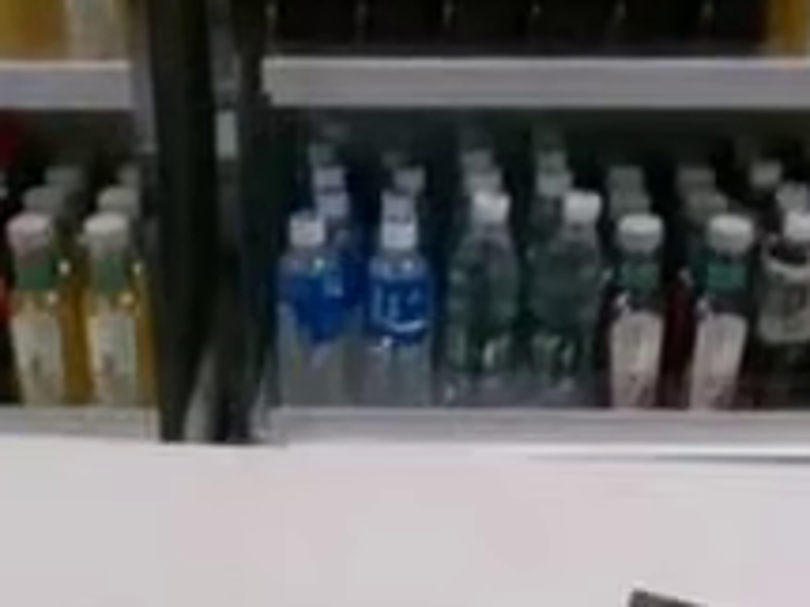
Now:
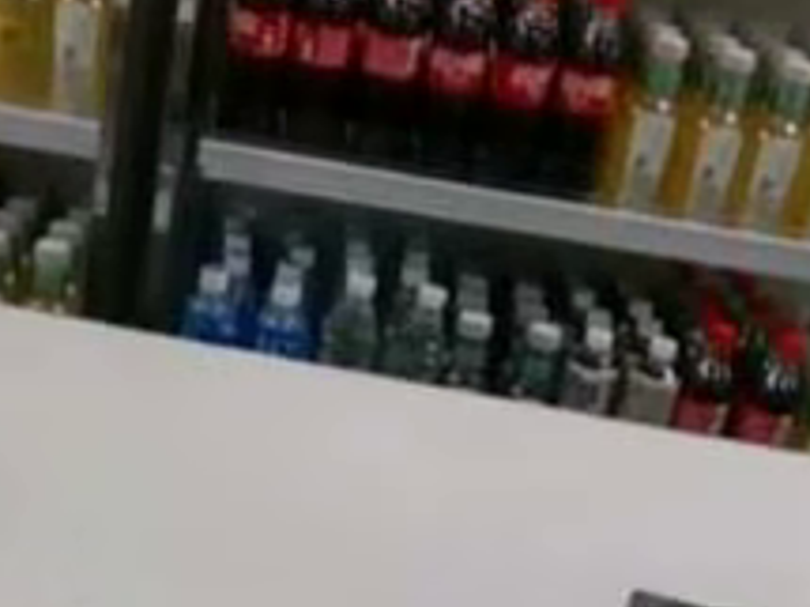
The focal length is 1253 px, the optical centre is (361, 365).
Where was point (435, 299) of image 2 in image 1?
[585, 210]
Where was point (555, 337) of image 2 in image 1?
[744, 232]
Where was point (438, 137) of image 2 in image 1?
[563, 3]
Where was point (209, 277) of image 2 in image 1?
[300, 228]
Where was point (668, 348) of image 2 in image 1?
out of view
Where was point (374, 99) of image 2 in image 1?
out of view
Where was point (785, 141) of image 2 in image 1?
out of view
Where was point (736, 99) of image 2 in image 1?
out of view
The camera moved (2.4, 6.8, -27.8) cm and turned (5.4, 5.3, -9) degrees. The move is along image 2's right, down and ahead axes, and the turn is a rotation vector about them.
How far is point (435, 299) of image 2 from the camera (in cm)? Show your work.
Same point in image 1: (585, 210)
Lens distortion: small
With the camera's turn undone = (585, 210) rotated by (-5.4, -5.3, 9) degrees = (478, 357)
Shift in y = 357 - 299 = 58 px
Pixels from centre = 357 - 365 = -8 px
Depth = (focal length * move down - pixels from centre * move ahead) / shift = (1253 * 6.8 - (-8) * (-27.8)) / 58 = (8520.4 - 222.4) / 58 = 8298 / 58 = 143.1 cm
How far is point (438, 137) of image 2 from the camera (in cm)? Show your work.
Same point in image 1: (563, 3)
Lens distortion: small
With the camera's turn undone = (563, 3) rotated by (-5.4, -5.3, 9) degrees = (486, 157)
Shift in x = 486 - 438 = 48 px
Pixels from centre = 486 - 361 = 125 px
Depth = (focal length * move right - pixels from centre * move ahead) / shift = (1253 * 2.4 - 125 * (-27.8)) / 48 = (3007.2 - (-3475)) / 48 = 6482.2 / 48 = 135.0 cm
